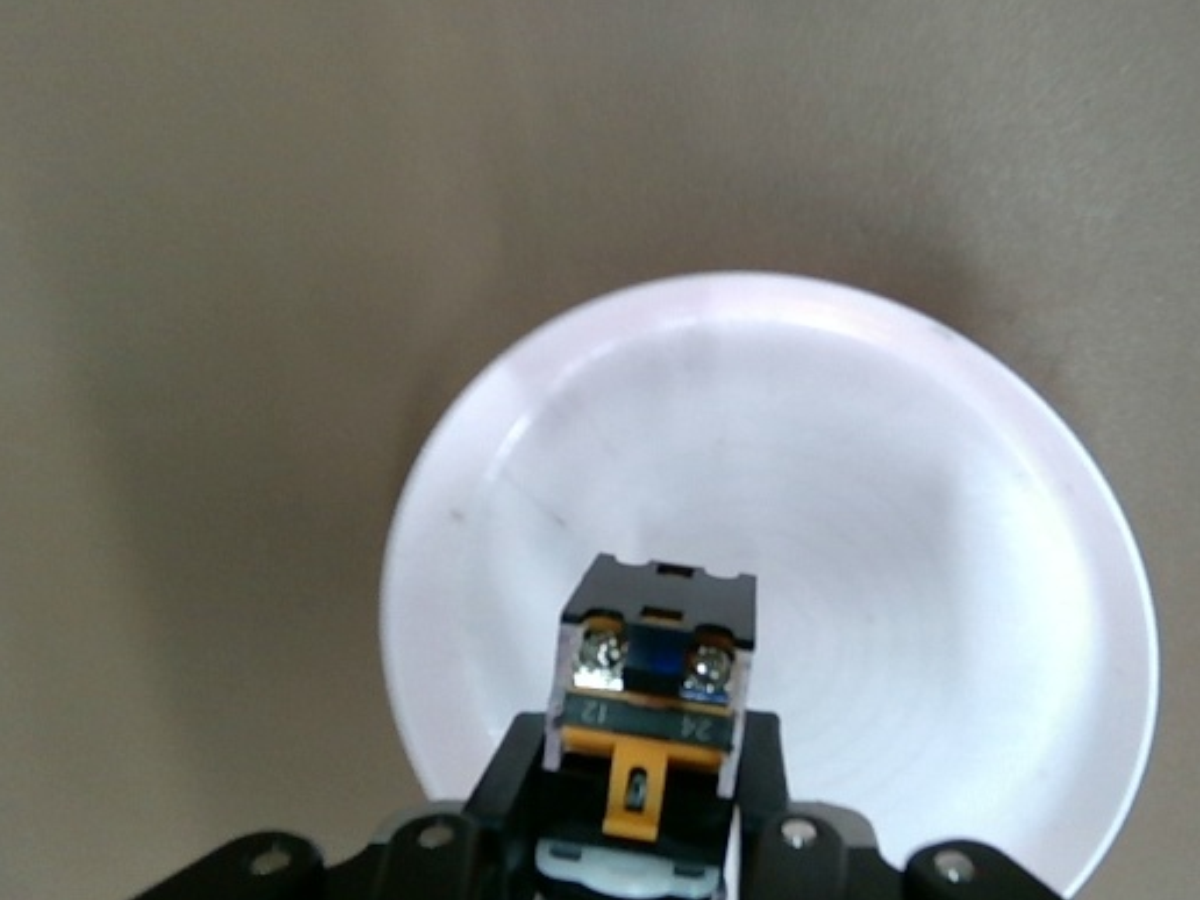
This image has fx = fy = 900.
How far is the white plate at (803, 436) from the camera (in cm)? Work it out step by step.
Physical size ≈ 18.3 cm
Edge pixels: (401, 504), (1152, 619)
Size in pixels = √((1152 - 401)² + (619 - 504)²) = 760 px
Depth = focal length · physical size / size in pixels = 900 · 18.3 / 760 = 21.7 cm
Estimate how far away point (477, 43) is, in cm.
21.9
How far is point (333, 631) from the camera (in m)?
0.255
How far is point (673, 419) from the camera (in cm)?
22.0
